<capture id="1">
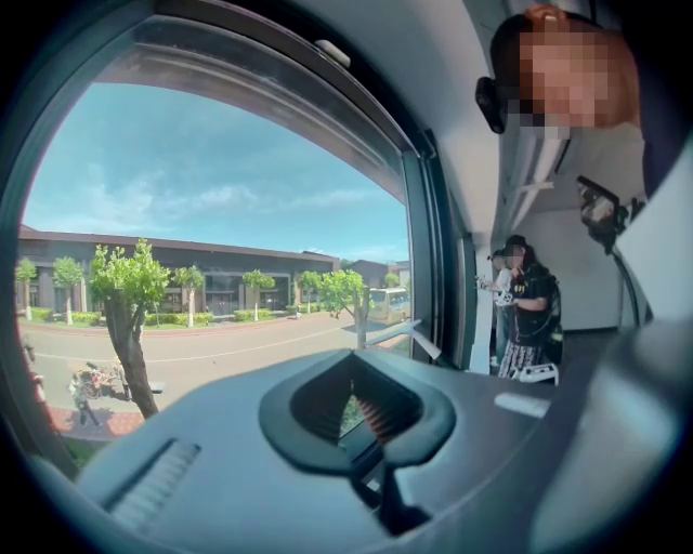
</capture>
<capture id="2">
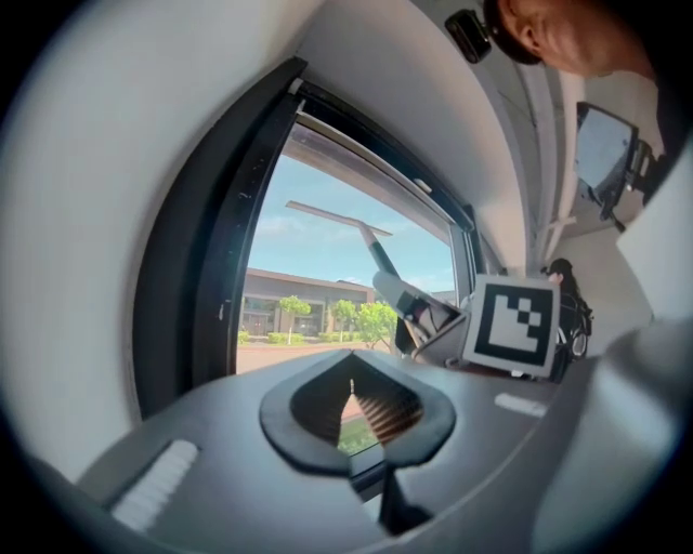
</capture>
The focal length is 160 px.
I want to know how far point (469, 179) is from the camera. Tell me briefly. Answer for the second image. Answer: The camera sees point (469, 179) at a depth of 0.505m.
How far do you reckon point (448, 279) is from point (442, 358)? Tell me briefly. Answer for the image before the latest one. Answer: The distance separating point (448, 279) and point (442, 358) is roughly 0.243m.
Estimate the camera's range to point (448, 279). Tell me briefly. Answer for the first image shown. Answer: Point (448, 279) has a depth from the camera of 0.439m.
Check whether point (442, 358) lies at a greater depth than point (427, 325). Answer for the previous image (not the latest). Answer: No
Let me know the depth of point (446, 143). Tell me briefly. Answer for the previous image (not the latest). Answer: Point (446, 143) lies at roughly 0.435m from the camera.
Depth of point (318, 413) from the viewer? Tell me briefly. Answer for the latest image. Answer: The distance between the lens and point (318, 413) is 0.070m.
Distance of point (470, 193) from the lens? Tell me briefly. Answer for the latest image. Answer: The camera's distance to point (470, 193) comes out to 0.576m.
